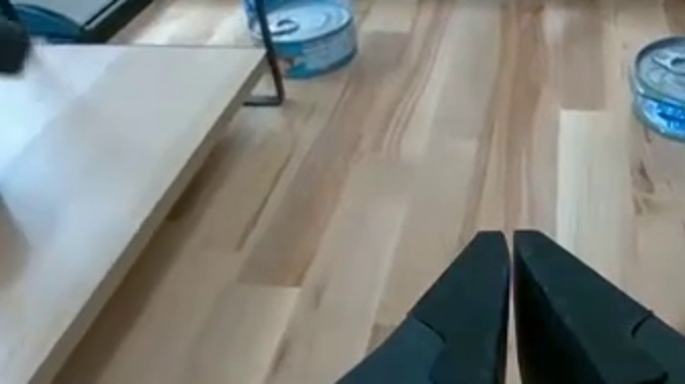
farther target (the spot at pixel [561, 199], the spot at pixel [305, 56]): spot at pixel [305, 56]
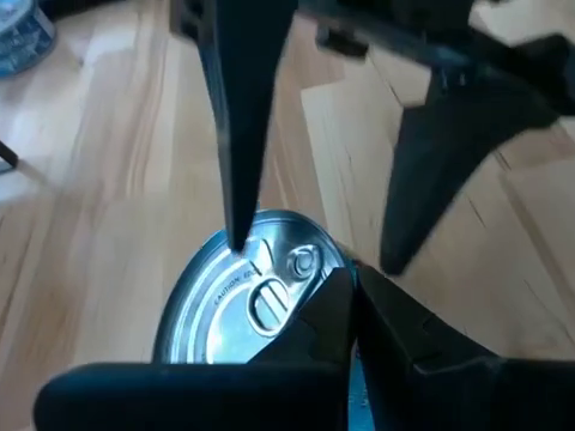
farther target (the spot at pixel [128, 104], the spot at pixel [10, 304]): spot at pixel [128, 104]
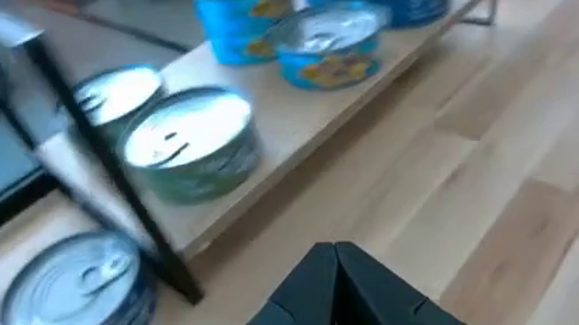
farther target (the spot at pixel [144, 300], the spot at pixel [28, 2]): spot at pixel [28, 2]
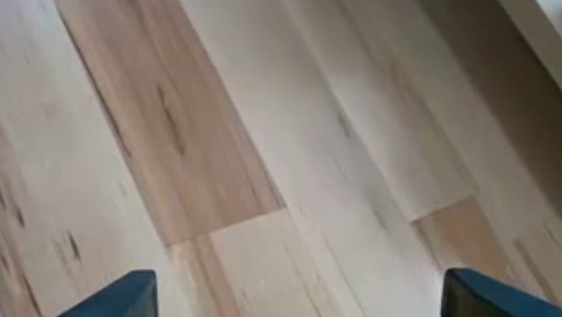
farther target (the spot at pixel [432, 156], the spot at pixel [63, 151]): spot at pixel [432, 156]
